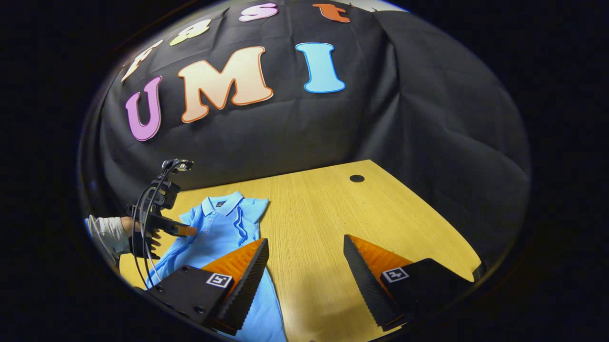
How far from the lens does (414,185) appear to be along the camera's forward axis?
663mm

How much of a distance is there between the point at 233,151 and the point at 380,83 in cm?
73.9

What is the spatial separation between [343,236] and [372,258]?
0.229 metres

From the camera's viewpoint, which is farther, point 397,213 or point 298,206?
point 298,206

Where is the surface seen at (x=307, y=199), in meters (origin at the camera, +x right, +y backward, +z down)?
(0.007, -0.457, 0.084)

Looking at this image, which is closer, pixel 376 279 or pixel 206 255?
pixel 376 279

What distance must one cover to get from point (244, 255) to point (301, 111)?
1.804ft

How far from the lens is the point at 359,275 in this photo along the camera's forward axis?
85 millimetres

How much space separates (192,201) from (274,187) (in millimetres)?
365

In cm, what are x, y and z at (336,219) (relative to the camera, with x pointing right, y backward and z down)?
(7.8, -35.8, 12.7)

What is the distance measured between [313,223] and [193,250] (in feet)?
1.092

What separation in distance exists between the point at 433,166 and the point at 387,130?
0.298 meters

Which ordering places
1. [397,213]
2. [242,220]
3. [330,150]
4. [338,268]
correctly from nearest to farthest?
[338,268] → [397,213] → [242,220] → [330,150]

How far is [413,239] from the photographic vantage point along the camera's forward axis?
24.4 cm

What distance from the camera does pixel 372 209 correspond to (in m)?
0.367

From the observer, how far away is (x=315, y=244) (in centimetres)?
29.2

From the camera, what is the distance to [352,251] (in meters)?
0.116

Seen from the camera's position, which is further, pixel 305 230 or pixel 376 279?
pixel 305 230

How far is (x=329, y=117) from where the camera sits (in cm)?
56.1

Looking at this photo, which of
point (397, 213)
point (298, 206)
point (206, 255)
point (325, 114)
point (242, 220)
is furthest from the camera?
point (325, 114)

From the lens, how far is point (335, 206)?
40.5cm

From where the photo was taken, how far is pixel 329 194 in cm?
46.7

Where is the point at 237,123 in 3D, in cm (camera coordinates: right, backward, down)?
(-25.2, -49.6, -21.5)
